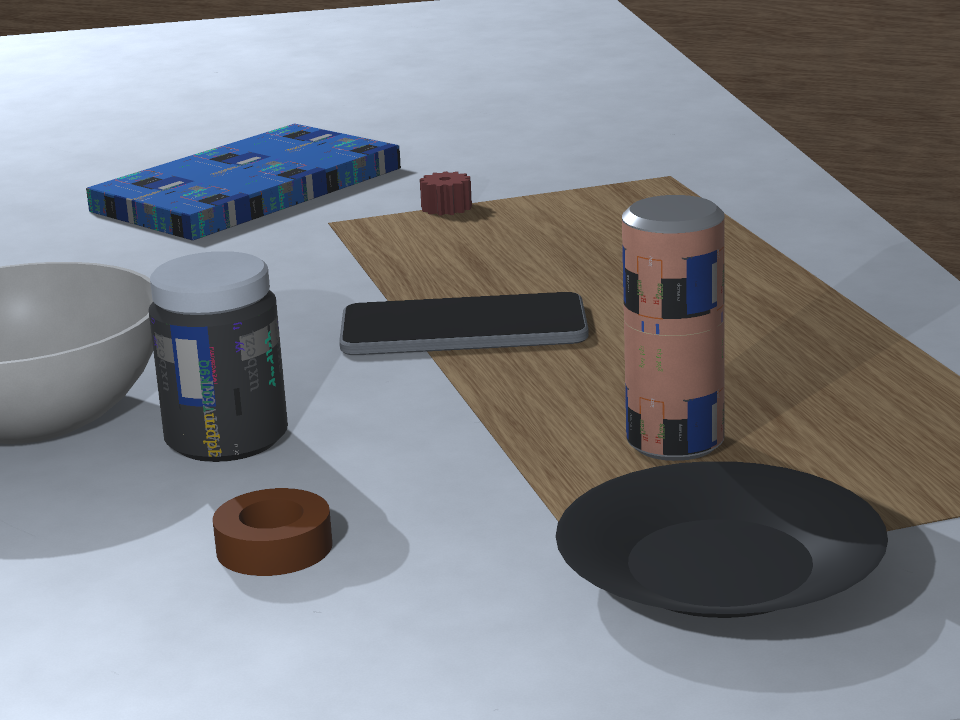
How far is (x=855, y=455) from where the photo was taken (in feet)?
3.335

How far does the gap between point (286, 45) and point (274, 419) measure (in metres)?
1.019

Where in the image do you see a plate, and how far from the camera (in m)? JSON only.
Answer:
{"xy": [721, 538], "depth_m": 0.928}

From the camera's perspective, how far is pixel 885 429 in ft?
3.429

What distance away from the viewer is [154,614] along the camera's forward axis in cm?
89.5

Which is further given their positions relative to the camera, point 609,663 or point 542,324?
point 542,324

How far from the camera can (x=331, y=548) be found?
3.110ft

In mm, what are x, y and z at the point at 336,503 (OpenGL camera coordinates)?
(-75, -75, -995)

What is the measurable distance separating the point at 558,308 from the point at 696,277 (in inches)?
9.73

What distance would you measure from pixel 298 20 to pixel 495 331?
1016mm

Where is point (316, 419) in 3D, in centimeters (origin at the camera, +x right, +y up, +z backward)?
(-9.4, -3.4, -109.7)

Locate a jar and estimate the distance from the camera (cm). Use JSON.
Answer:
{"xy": [217, 356], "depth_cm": 102.0}

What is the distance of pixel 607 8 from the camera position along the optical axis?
2095mm

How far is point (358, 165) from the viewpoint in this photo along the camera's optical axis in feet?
4.991

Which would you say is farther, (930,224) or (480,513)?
(930,224)

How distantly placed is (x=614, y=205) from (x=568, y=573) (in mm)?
572

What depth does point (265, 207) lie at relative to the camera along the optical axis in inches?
57.34

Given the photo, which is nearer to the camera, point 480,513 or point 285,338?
point 480,513

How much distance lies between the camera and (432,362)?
1168 millimetres
